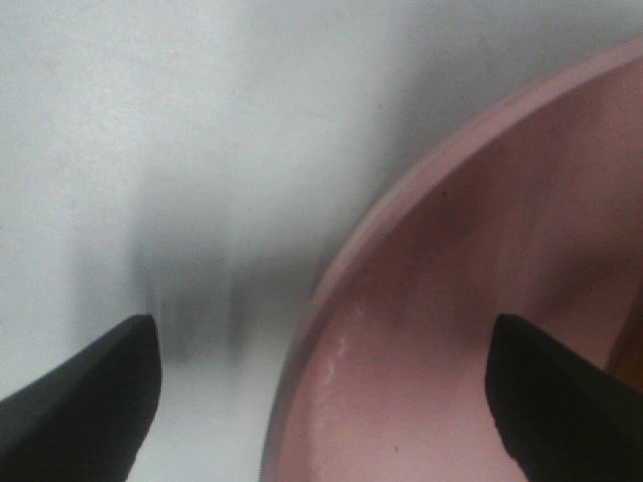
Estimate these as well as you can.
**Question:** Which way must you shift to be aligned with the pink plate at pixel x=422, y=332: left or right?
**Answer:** Should be right.

